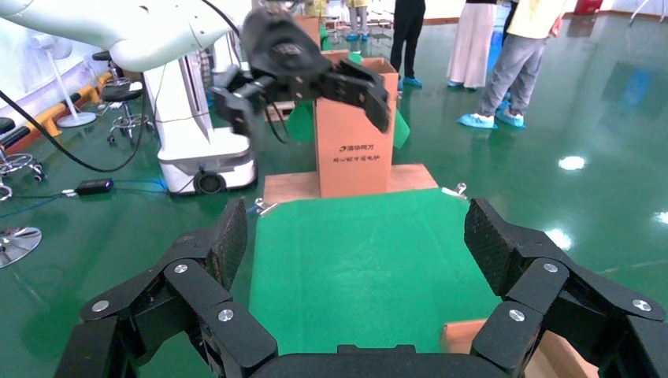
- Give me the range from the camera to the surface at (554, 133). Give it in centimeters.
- 236.0 centimeters
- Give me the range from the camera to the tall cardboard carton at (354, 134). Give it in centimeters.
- 137.3 centimeters
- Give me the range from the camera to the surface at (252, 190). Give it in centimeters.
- 182.9 centimeters
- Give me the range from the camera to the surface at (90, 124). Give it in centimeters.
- 263.2 centimeters
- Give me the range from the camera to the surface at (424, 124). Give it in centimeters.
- 254.7 centimeters
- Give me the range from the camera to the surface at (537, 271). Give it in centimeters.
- 9.8 centimeters
